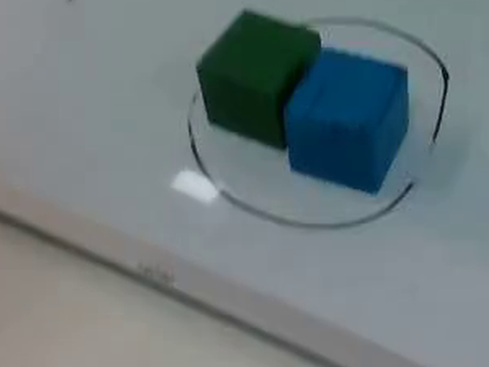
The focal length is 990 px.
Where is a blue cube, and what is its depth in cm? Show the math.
Pixel: (348, 108)
Edges: (328, 179), (363, 57)
Apparent span = sqrt((363 - 328)**2 + (179 - 57)**2) = 127 px
Real span ~ 6.5 cm
Distance = focal length * real span / apparent span = 990 * 6.5 / 127 = 50.7 cm
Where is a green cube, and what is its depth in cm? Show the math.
Pixel: (250, 72)
Edges: (231, 131), (272, 19)
Apparent span = sqrt((272 - 231)**2 + (131 - 19)**2) = 119 px
Real span ~ 6.4 cm
Distance = focal length * real span / apparent span = 990 * 6.4 / 119 = 53.2 cm
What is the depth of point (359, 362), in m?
0.437
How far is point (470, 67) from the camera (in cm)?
56.7
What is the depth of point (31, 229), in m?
0.507
